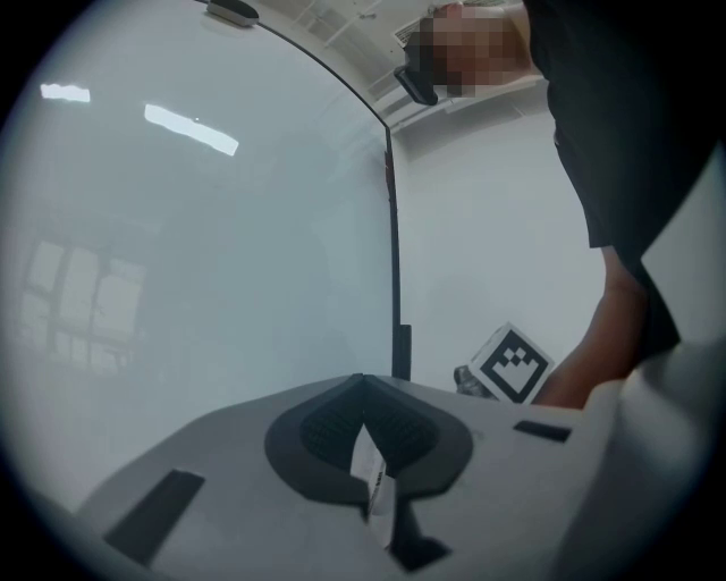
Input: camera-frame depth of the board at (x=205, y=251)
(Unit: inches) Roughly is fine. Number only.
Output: 4
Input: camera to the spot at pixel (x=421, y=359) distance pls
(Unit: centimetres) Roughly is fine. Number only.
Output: 90
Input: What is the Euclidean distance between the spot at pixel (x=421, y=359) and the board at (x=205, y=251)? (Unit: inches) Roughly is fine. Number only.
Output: 40
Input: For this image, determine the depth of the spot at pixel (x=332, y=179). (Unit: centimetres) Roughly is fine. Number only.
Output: 21
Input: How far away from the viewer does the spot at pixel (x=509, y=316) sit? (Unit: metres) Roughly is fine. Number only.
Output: 0.66
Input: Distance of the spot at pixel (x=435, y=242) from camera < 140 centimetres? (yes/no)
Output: Yes
